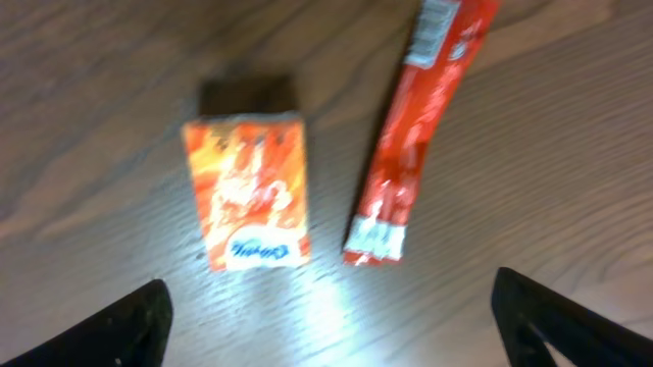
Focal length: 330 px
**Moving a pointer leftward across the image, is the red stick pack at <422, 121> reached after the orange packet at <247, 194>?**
no

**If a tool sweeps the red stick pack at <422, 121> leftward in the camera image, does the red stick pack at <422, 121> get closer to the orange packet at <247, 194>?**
yes

